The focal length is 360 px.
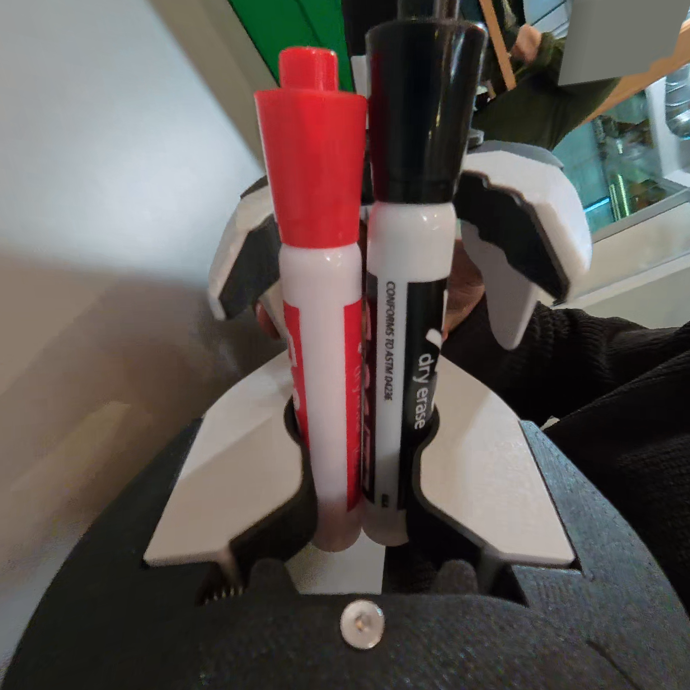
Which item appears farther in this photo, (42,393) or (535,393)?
(535,393)

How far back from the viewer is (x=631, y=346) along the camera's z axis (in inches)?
12.61

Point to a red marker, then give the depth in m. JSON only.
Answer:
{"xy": [315, 205], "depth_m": 0.064}

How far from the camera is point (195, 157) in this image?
0.207 meters

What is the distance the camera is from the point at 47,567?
88 mm

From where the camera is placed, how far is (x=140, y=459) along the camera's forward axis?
0.382 ft

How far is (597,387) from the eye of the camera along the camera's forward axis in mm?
323

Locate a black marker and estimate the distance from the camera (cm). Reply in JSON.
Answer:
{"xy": [418, 130], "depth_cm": 5.9}

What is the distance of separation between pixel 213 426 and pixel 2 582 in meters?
0.055

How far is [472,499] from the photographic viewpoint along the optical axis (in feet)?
0.223

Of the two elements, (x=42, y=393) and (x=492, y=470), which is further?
(x=42, y=393)

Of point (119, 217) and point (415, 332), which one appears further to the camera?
point (119, 217)

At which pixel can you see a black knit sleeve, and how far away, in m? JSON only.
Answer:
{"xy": [662, 435], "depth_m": 0.237}

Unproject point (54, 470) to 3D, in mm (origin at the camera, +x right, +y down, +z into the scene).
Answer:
(-75, 34, 98)

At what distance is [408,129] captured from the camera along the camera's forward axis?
0.060m

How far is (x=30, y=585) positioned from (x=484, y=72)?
1870 millimetres

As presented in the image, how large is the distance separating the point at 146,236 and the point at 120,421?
79mm

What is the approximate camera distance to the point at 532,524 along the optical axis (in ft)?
0.204

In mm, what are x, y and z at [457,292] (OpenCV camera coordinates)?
(58, -25, 185)

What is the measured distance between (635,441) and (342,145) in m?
0.297
